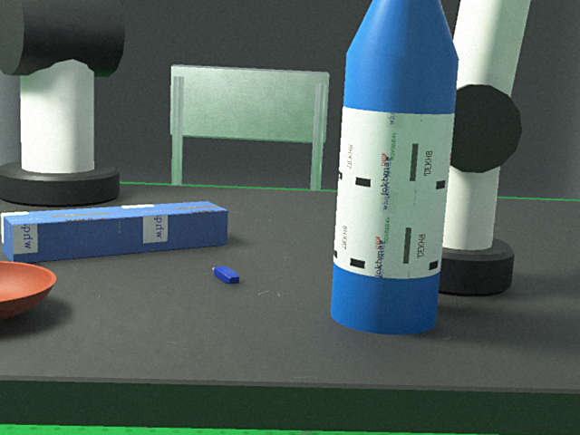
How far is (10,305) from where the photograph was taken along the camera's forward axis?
511mm

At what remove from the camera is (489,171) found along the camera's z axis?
2.092ft

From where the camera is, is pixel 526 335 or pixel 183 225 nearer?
pixel 526 335

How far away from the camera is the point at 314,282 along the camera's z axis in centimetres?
65.9

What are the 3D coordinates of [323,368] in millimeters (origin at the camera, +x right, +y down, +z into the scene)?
(20, 91, 481)

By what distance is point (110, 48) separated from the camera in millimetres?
915

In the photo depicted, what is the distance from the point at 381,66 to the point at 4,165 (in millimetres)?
596

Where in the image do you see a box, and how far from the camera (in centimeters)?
(111, 231), 70.4 centimeters

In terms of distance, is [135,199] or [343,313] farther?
[135,199]

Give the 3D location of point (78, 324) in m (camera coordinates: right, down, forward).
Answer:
(-0.141, 0.072, 0.534)

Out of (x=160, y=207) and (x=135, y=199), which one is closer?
(x=160, y=207)

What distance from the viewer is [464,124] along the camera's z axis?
61.6 cm

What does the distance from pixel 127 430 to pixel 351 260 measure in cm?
150.1

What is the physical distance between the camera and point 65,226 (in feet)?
2.24

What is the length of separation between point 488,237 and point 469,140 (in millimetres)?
87

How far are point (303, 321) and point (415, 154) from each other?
0.14m

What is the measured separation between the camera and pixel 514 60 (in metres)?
0.62

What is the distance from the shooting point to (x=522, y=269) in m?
0.73
